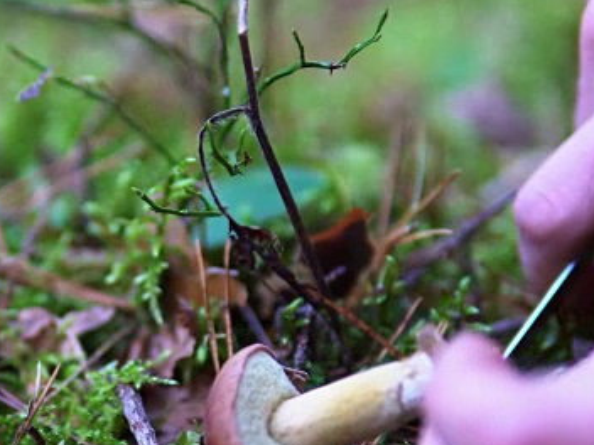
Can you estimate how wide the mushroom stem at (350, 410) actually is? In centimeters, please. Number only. 1.4
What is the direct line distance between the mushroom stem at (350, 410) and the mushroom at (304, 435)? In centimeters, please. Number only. 1.2
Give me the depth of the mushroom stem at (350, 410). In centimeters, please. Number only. 27.8
